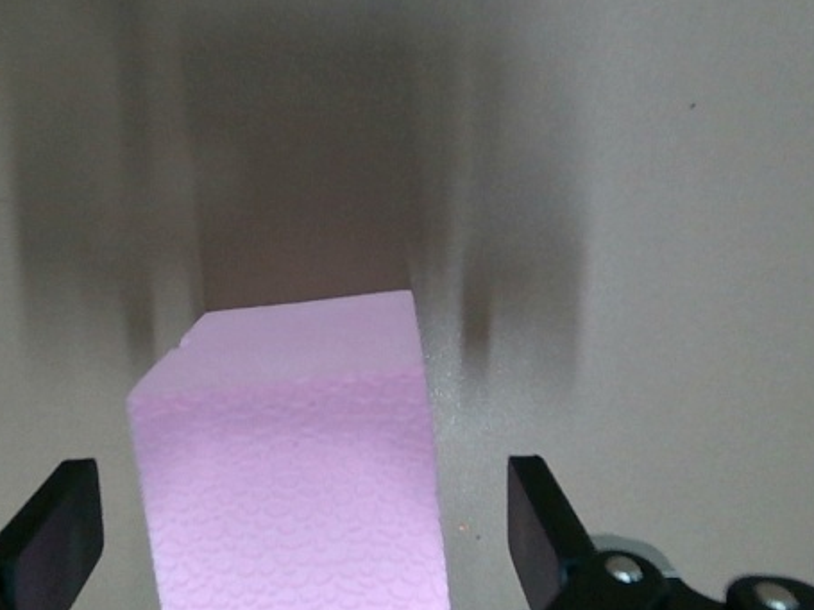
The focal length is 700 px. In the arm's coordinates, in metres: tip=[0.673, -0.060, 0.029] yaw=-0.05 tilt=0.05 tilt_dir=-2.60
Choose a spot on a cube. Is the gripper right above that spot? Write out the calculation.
Cube: at (292, 476)
Spot straight below the gripper: (305, 469)
Offset right in the image ~ 0.000 m
Offset up in the image ~ 0.012 m
Image right, in the arm's axes = (cos(yaw), sin(yaw)) = (cos(-0.05), sin(-0.05)) = (0.999, -0.050)
Image up, in the arm's axes = (-sin(yaw), cos(yaw)) = (0.050, 0.999)
Move = offset right * image right + offset up * image up = 0.000 * (0.999, -0.050) + 0.012 * (0.050, 0.999) = (0.001, 0.012) m
New position = tip + move = (0.673, -0.060) + (0.001, 0.012) = (0.674, -0.048) m
Length of the move = sqrt(0.001**2 + 0.012**2) = 0.012 m
Lined up (within 0.02 m)? 0.012 < 0.02, so yes
